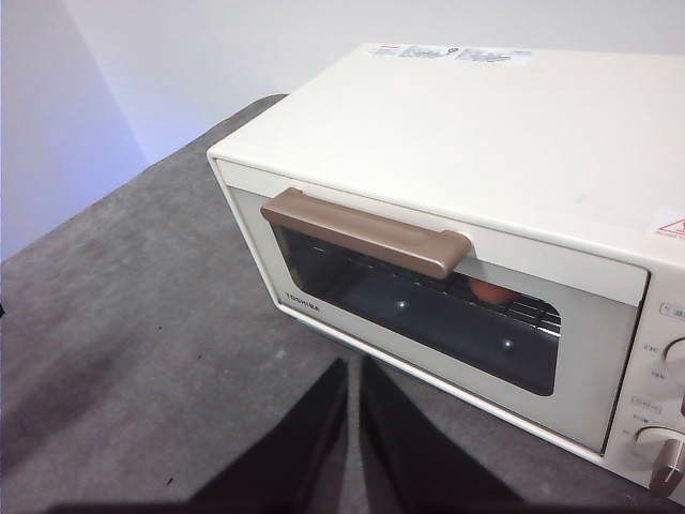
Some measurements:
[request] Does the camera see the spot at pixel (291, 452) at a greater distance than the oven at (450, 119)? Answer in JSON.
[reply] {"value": false}
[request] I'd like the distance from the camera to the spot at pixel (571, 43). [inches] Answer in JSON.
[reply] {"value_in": 22.5}
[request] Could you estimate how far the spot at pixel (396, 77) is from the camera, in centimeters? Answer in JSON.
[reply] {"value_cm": 38.9}
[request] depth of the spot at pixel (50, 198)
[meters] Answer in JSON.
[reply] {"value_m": 1.069}
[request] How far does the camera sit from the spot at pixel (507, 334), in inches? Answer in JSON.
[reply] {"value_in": 15.5}
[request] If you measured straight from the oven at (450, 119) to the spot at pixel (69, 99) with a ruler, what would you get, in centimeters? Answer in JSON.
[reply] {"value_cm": 103.3}
